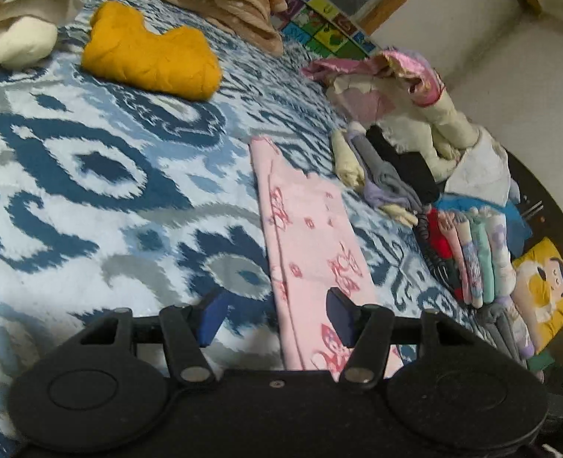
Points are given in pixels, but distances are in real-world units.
Query: Can you estimate how far the point at (412, 350) is from the point at (55, 159)?
Result: About 424 millimeters.
Query: Can you estimate how far the point at (394, 33) is from the point at (353, 253)?
Result: About 1782 millimeters.
Query: Can you estimate how far the point at (84, 121) is from the point at (134, 150)?
Result: About 60 millimeters.
